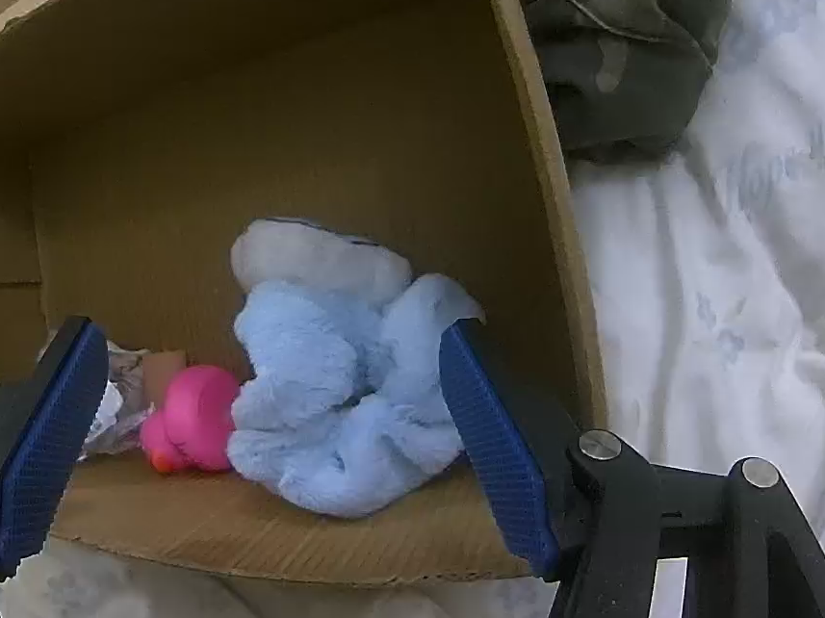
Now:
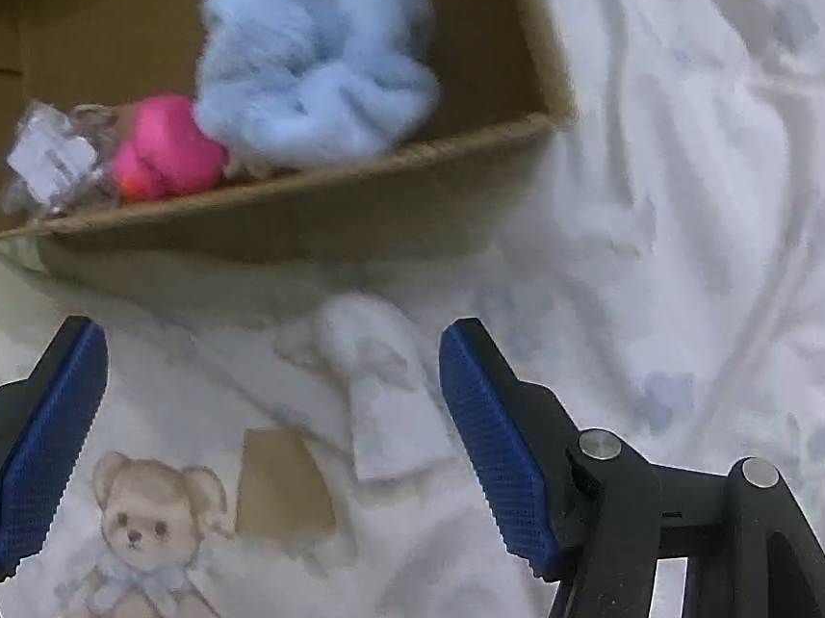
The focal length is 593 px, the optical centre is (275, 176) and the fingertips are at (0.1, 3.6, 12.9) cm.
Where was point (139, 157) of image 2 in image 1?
[168, 439]
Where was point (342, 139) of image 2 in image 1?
[378, 491]
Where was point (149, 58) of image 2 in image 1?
[176, 304]
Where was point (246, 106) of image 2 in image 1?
[282, 461]
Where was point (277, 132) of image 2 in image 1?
[314, 493]
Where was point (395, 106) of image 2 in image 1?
[434, 444]
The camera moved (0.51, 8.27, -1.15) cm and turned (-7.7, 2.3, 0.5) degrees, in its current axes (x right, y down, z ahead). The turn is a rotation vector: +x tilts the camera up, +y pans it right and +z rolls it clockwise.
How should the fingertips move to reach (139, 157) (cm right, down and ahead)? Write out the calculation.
Match in image 1: (168, 439)
Lens distortion: too large to triangulate
Estimated depth: about 24.2 cm
Right of the camera: about -5.7 cm
Down from the camera: about -0.8 cm
Offset = (right, down, depth) - fingertips = (-5.7, -0.8, 24.2) - (0.1, 3.6, 12.9) = (-5.8, -4.4, 11.3) cm
If I closed now, would that point be between the fingertips? no
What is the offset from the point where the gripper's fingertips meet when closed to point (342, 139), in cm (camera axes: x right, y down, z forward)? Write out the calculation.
Match in image 1: (378, 491)
Lens distortion: too large to triangulate
Estimated depth: about 18.2 cm
Right of the camera = (x - centre x) * depth / focal length = (342 - 275) * 18.2 / 593 = 2.1 cm
Down from the camera = (y - centre y) * depth / focal length = (139 - 176) * 18.2 / 593 = -1.1 cm
Offset = (right, down, depth) - fingertips = (2.1, -1.1, 18.2) - (0.1, 3.6, 12.9) = (2.0, -4.7, 5.3) cm
If I closed now, would that point be between the fingertips? no
